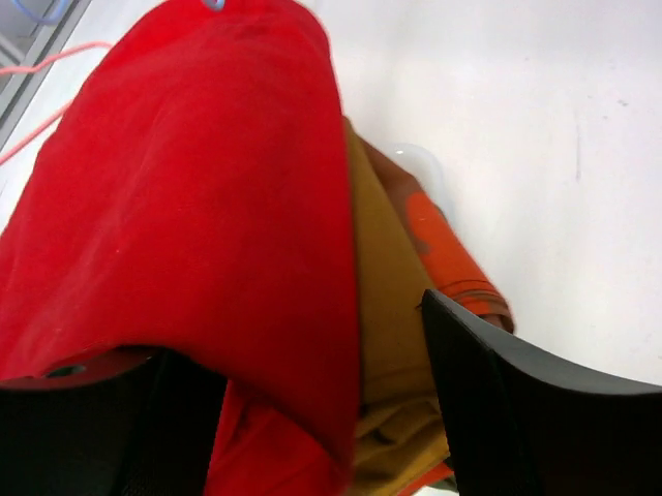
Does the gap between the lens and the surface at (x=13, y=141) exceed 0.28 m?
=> yes
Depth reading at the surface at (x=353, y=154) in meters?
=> around 0.212 m
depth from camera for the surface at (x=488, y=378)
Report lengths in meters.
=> around 0.087 m
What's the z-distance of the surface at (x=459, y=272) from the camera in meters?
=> around 0.195 m
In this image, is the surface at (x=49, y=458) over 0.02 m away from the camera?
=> yes
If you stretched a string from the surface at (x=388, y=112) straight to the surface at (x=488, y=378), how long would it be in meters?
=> around 0.467 m
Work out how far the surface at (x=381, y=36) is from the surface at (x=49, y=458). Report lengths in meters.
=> around 0.613 m
